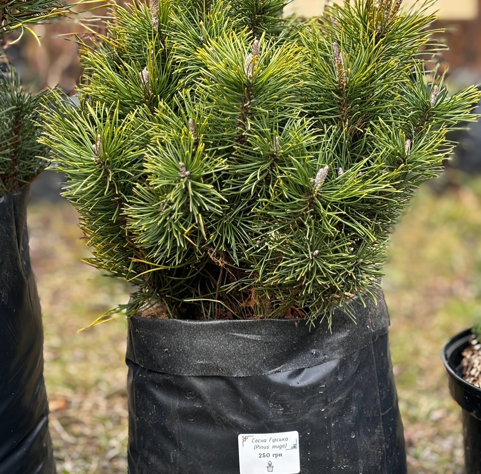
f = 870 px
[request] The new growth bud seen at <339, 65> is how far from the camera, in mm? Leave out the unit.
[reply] 663
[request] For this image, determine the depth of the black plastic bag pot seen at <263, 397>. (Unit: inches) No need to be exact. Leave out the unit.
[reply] 28
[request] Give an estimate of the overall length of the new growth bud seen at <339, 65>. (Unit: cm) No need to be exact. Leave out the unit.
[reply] 3
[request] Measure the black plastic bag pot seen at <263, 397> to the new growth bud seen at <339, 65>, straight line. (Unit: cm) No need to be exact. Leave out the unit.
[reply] 27
